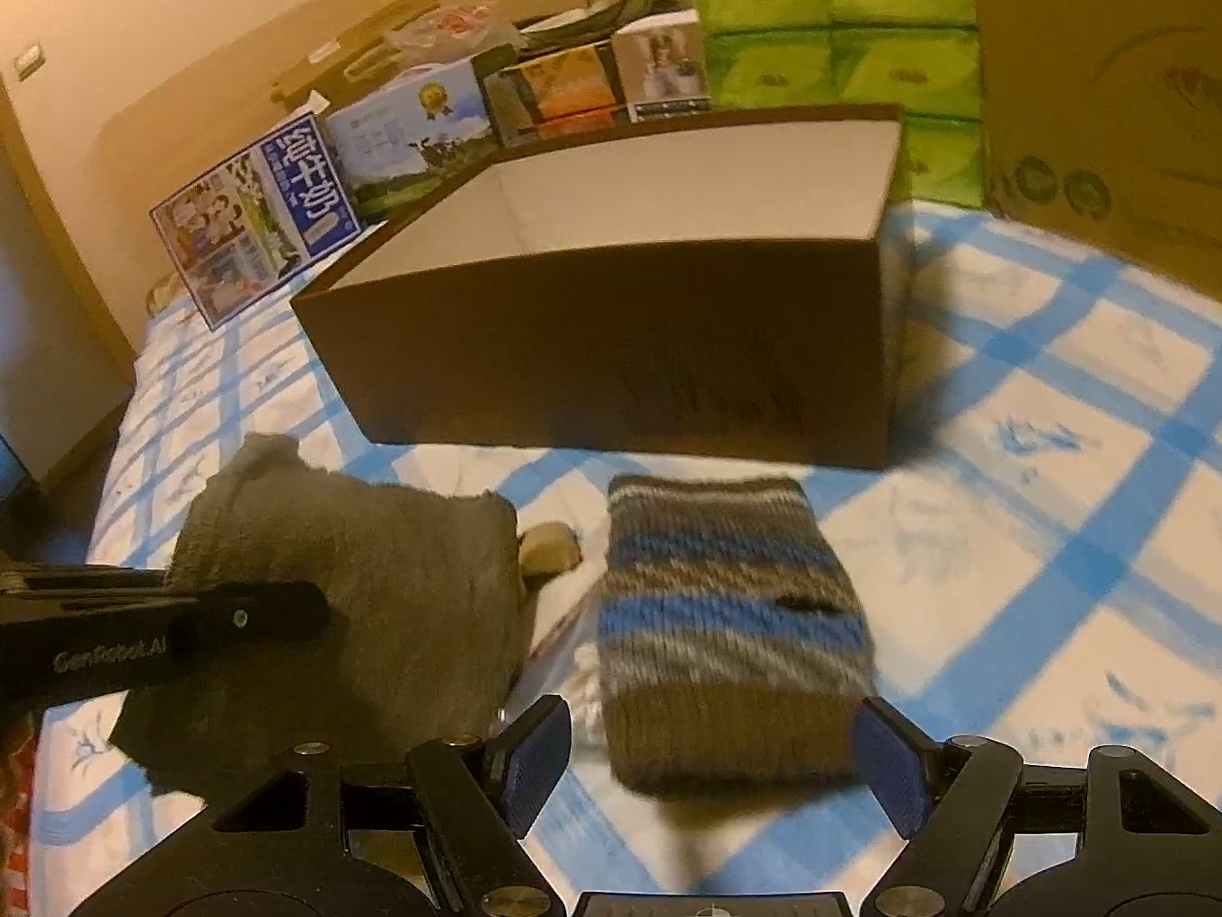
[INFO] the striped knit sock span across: 9.4 centimeters.
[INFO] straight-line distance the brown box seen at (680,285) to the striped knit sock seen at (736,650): 14.9 centimeters.
